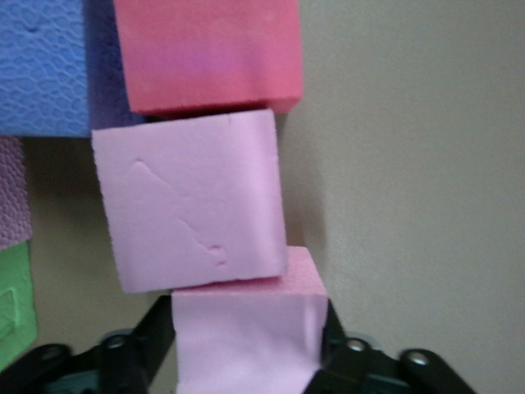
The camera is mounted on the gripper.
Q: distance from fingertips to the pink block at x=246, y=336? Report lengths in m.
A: 0.038m away.
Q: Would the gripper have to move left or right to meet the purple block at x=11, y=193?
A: Easy: left.
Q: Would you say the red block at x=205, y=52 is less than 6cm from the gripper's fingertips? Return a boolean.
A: False
